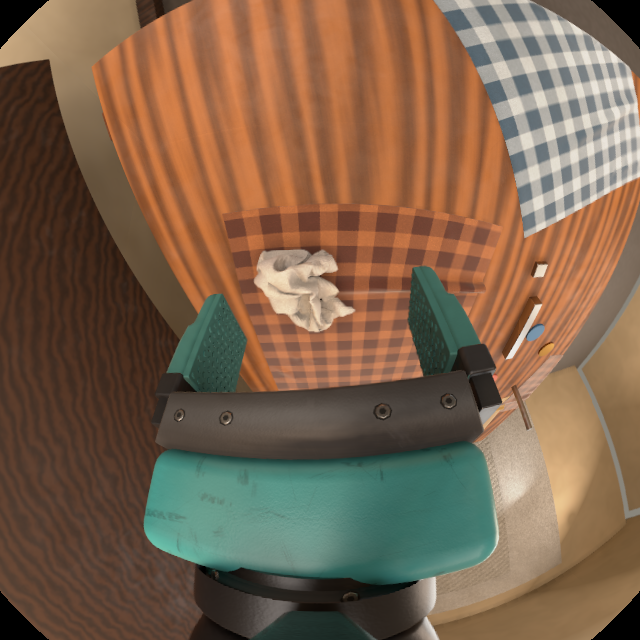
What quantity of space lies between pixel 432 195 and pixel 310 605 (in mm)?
351

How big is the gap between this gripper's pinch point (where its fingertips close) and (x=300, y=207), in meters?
0.21

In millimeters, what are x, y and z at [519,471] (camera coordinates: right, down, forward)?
(1865, 1416, 1535)

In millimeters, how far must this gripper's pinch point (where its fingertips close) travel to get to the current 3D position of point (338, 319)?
297

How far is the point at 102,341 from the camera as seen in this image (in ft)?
1.08

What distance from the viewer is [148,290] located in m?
0.65

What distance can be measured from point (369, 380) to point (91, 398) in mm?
571

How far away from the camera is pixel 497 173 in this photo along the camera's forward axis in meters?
0.23

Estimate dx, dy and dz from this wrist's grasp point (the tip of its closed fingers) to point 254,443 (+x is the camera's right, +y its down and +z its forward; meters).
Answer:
(-0.017, 0.039, -0.072)

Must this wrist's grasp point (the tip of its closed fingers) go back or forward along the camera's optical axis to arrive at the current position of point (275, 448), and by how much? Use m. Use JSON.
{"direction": "back", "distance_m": 0.074}

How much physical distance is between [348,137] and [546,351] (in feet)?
2.37

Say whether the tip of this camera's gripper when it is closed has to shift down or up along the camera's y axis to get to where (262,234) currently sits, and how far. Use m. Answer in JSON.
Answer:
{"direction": "up", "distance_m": 0.106}

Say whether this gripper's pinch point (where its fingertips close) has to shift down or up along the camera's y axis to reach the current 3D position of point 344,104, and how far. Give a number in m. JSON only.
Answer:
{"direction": "up", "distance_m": 0.221}

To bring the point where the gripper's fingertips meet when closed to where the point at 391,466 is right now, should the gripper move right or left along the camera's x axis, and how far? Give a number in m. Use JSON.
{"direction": "right", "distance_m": 0.017}

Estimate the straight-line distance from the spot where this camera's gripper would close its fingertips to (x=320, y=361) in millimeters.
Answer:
394

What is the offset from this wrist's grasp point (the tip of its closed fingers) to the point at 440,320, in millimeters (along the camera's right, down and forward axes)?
(45, 7, -45)

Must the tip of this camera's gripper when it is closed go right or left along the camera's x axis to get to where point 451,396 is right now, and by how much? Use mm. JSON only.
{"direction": "right", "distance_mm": 35}

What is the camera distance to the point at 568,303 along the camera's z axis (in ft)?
1.26

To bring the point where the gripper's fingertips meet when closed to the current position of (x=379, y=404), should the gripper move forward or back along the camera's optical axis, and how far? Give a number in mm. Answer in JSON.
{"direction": "back", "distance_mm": 70}

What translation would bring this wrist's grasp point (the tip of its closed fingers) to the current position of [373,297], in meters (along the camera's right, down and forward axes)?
(0.085, -0.029, 0.260)
